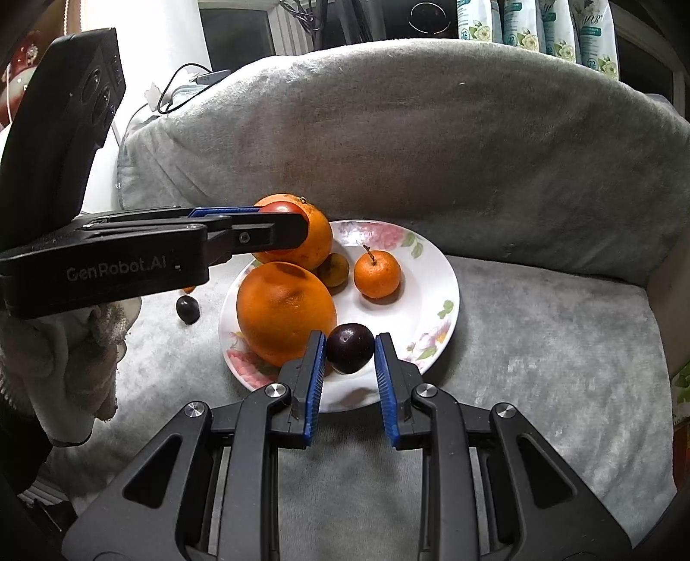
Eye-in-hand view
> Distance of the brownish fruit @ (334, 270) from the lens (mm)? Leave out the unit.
219
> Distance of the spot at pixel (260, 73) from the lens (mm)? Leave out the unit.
188
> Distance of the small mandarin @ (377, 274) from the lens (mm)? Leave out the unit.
197
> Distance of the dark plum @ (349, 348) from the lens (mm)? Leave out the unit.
112
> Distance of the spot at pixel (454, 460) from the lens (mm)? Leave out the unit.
47
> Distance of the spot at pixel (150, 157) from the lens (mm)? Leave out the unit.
328
